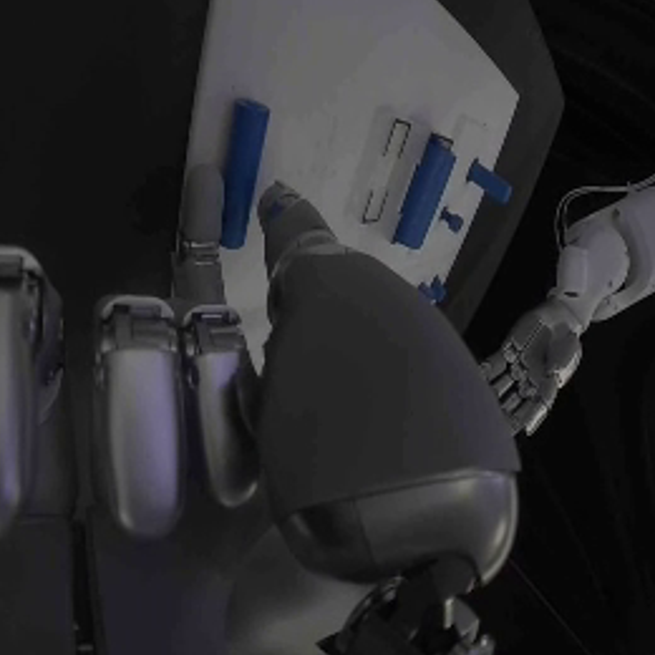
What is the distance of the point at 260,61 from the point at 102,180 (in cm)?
7.5

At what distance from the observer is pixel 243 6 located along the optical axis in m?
0.101

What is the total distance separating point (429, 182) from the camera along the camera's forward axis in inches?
8.53

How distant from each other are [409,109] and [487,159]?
7.68 inches

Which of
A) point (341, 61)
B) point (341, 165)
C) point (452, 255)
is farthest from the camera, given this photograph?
point (452, 255)

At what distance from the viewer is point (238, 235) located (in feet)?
0.463

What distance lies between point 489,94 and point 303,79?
244 mm

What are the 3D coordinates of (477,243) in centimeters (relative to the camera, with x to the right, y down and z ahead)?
(22.7, -9.4, 48.4)

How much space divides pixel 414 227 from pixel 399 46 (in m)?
0.098

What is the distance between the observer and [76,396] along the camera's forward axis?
147mm

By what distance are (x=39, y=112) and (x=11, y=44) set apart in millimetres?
21

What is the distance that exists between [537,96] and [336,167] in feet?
1.433

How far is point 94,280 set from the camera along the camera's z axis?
122mm

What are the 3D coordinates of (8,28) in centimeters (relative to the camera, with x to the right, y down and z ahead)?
(-9.2, -6.9, 5.3)

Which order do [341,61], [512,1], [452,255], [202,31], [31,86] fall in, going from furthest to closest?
[452,255], [512,1], [341,61], [202,31], [31,86]

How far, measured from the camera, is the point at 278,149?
0.491ft

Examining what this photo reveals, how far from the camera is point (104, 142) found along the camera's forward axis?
0.095 metres

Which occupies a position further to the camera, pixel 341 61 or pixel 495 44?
pixel 495 44

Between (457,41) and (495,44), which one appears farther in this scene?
(495,44)

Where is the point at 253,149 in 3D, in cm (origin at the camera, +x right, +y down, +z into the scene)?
(-2.8, -5.6, 12.3)

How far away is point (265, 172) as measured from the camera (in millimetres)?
151

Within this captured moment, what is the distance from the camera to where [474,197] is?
0.372 metres

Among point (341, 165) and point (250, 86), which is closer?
point (250, 86)
